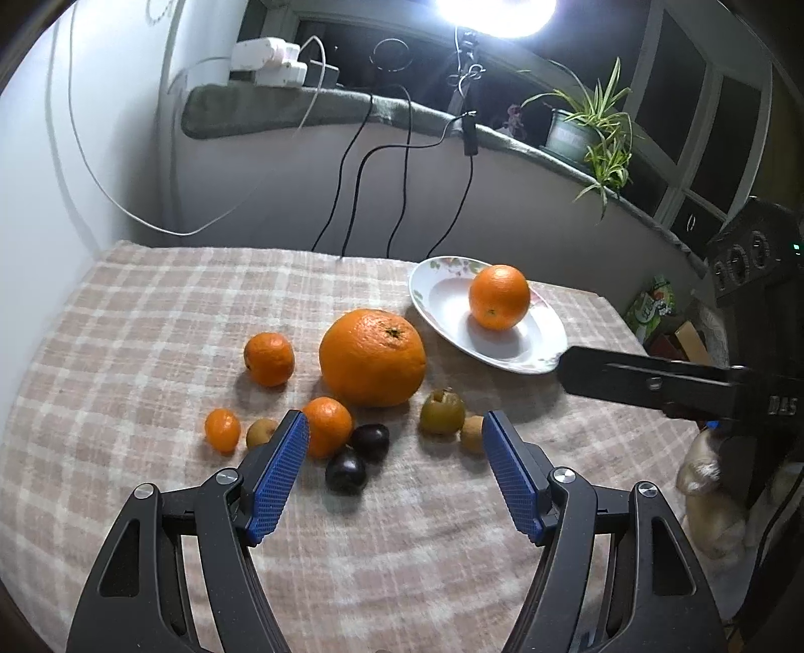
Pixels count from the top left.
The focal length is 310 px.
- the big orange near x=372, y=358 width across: 7.2cm.
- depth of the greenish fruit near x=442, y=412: 20.4cm.
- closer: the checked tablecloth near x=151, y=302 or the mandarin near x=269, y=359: The mandarin.
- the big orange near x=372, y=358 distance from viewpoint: 18.9cm.
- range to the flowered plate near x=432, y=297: 31.4cm.
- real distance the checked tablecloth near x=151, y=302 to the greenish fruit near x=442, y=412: 28.2cm.
